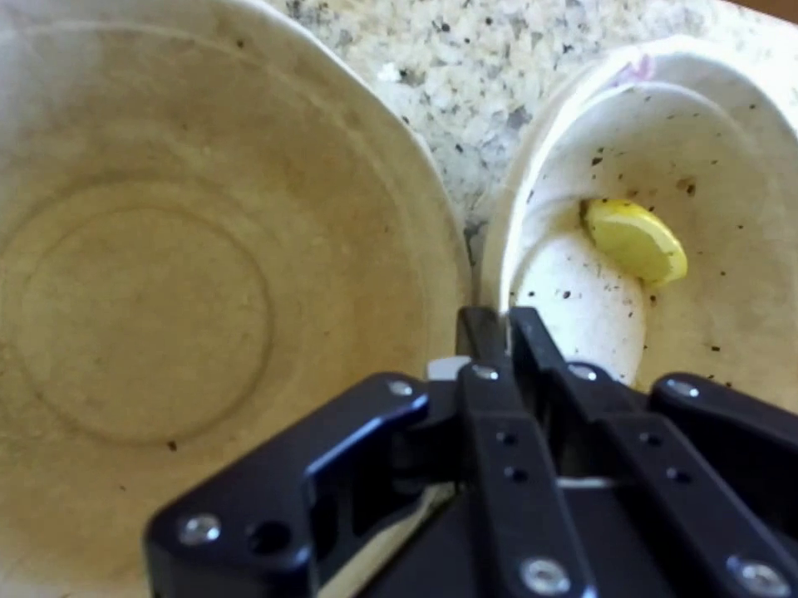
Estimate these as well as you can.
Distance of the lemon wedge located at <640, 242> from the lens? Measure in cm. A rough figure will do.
That's 25 cm.

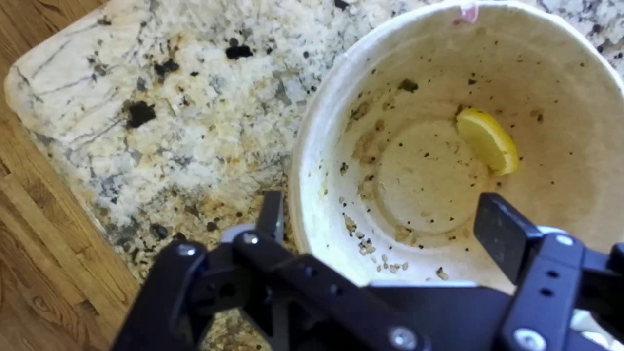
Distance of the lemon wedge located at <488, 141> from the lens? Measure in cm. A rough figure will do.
That's 24 cm.

